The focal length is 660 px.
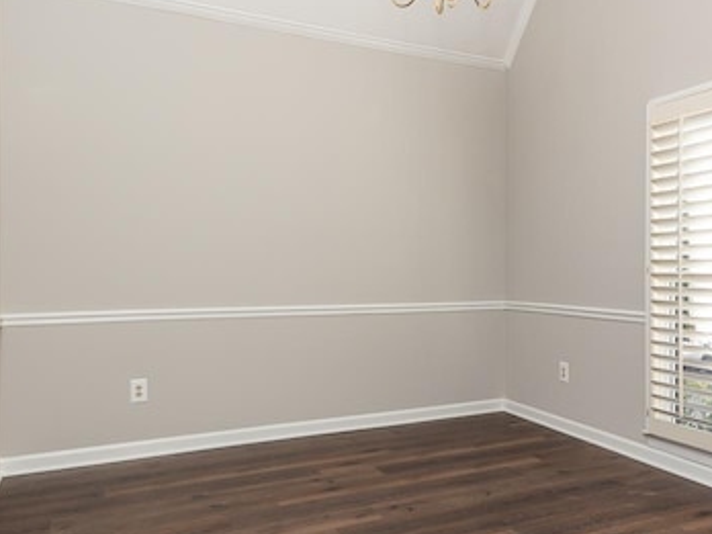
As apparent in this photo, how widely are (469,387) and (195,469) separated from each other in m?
2.02

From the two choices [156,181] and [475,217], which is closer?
[156,181]

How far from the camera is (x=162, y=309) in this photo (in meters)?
4.04

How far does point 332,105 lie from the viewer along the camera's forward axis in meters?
4.45

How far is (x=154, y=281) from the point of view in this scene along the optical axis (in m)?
4.04

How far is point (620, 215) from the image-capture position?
144 inches

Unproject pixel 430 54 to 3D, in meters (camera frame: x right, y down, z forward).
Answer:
(0.54, -1.50, 4.70)

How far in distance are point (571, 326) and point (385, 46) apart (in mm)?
2265

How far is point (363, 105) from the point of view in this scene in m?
4.53

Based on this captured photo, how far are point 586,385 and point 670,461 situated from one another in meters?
0.78

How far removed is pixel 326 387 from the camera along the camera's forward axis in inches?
173

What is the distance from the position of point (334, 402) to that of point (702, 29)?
307cm

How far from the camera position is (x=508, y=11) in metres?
4.61

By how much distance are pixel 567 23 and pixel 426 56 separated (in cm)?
101

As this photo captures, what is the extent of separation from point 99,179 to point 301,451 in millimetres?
1913

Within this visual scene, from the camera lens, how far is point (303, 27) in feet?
14.2

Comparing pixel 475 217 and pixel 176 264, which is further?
pixel 475 217

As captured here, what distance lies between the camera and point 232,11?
4.16 metres

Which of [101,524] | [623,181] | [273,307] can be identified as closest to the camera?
[101,524]

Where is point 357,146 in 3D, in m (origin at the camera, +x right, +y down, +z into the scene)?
(0.03, -0.80, 4.51)

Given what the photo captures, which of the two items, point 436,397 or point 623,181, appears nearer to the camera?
point 623,181

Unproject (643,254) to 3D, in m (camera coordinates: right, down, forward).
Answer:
(1.59, -0.07, 3.48)

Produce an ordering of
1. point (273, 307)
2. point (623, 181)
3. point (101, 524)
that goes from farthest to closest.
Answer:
point (273, 307) > point (623, 181) > point (101, 524)
